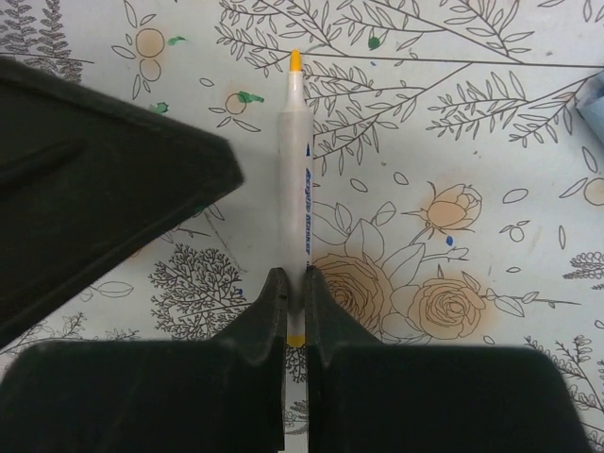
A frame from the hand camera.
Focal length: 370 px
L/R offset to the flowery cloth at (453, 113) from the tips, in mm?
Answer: I'd say 53 millimetres to the right.
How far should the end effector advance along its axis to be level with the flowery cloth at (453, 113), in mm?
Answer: 32 millimetres ahead.
